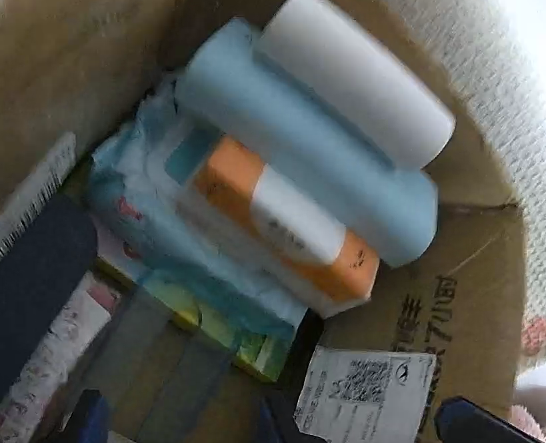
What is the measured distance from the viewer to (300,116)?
17.8 cm

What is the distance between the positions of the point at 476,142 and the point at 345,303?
0.120 m

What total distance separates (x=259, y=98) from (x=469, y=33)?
0.448ft

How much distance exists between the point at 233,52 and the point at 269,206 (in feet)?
0.232

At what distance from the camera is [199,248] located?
0.205 meters

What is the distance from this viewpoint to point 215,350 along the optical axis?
0.234 meters

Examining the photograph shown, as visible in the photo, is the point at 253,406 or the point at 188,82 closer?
the point at 188,82

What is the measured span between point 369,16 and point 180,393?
0.753 ft

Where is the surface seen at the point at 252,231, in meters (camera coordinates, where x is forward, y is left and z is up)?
(0.193, 0.010, -0.005)

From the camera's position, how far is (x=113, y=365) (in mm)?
202

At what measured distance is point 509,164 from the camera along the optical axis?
22.9cm

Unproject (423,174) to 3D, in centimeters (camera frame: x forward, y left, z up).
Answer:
(20.9, -8.0, 2.7)

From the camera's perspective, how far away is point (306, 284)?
8.21 inches

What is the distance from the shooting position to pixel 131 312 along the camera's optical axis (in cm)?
21.4

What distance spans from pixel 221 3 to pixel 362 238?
0.141m

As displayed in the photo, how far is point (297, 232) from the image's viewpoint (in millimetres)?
186

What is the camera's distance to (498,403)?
15.4 centimetres

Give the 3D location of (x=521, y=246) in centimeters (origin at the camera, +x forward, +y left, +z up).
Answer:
(20.2, -14.2, -0.7)
